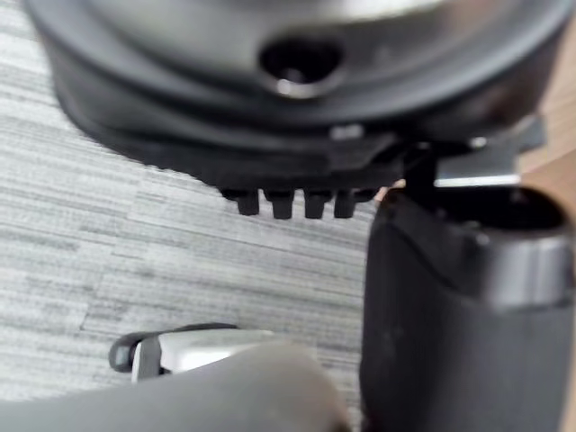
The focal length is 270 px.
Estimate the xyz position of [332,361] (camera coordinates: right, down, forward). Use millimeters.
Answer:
(55, 224, 472)

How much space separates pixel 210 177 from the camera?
0.210 ft

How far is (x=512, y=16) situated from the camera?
0.038m

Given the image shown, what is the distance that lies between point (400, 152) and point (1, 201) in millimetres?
614

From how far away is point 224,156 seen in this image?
0.052 metres

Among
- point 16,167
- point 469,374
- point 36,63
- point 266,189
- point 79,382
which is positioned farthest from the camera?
point 36,63

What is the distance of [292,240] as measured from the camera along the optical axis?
52.5cm

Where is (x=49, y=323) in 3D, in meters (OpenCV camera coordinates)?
(-0.364, 0.130, 0.386)

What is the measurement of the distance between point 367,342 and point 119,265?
48.3 cm

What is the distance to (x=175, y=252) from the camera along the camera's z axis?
463mm

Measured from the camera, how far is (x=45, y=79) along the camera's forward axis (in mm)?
499

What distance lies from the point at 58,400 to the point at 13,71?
71.9cm

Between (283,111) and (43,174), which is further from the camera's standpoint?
(43,174)

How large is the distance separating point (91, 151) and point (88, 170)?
0.039m

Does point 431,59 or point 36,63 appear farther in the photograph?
point 36,63

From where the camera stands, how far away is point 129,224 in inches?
18.03

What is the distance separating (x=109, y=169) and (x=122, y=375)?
0.342 m

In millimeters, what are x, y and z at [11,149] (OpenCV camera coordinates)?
(-489, -141, 443)

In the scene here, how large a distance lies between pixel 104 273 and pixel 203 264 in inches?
5.79

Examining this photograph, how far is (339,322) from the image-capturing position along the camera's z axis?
1.633ft

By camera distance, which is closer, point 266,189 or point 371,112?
point 371,112

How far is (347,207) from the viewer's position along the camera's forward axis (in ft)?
0.345

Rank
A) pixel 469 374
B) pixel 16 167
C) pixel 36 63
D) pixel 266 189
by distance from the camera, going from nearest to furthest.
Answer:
pixel 469 374, pixel 266 189, pixel 16 167, pixel 36 63
